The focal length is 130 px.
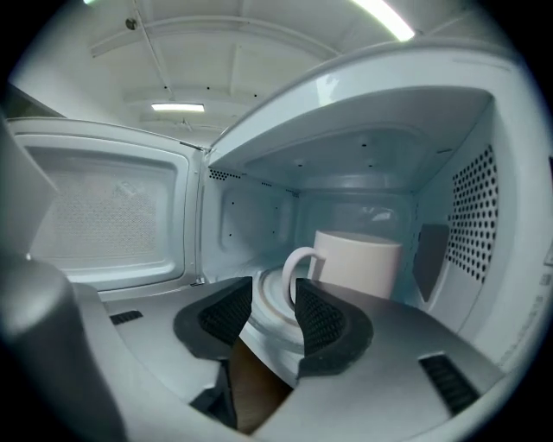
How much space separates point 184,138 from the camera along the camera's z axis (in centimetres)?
305.9

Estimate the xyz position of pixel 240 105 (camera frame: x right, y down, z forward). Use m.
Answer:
(-0.780, -2.514, 2.326)

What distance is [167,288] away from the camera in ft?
0.544

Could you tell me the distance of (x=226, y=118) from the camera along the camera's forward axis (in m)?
2.962

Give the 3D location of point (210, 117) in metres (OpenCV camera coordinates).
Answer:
(-1.769, -2.732, 2.808)

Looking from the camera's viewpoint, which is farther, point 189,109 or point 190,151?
point 189,109

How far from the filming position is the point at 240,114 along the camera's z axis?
2831mm

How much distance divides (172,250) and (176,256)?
0.041ft

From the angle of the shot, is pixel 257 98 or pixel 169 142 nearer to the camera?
pixel 169 142

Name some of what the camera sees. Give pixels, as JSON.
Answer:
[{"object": "microwave", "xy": [388, 129]}, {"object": "turntable", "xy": [268, 325]}, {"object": "white mug", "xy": [359, 262]}]

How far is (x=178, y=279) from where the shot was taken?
181 millimetres

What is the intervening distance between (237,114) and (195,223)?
390.5cm

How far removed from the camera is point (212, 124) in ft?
9.798

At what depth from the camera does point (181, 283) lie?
0.605 ft

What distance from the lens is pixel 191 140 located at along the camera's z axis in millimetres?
3134

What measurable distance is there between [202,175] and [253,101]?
341.7cm

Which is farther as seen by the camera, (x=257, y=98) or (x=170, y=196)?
(x=257, y=98)

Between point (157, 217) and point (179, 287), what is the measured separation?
12.5cm
